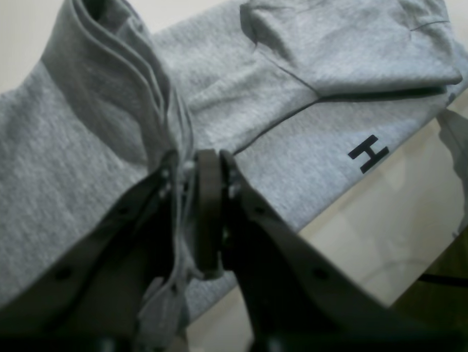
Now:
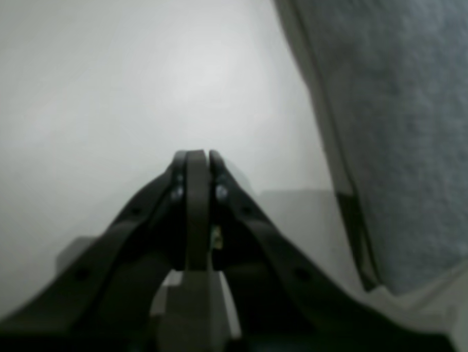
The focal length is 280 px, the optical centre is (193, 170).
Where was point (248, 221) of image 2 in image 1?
on the gripper
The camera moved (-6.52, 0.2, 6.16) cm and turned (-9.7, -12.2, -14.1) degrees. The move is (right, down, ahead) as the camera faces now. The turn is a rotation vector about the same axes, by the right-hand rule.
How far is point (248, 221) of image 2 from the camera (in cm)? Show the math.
In image 1: it moves with the camera, so can't triangulate
Depth by eye: about 7.9 cm
